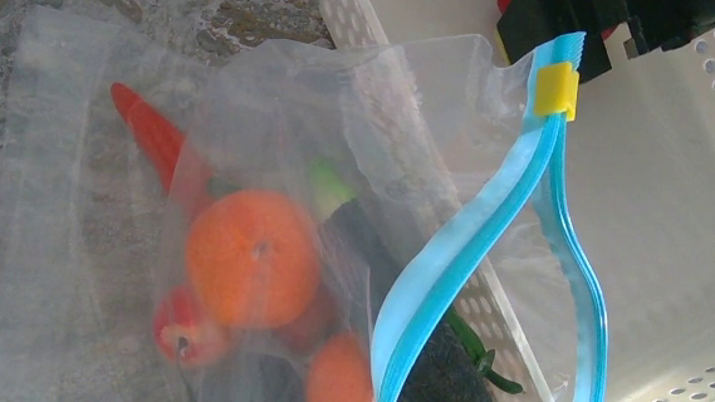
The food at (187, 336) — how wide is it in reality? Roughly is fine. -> Around 4 centimeters
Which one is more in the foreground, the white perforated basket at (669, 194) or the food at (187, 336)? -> The food
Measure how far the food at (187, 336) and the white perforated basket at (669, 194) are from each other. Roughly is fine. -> Around 33 centimeters
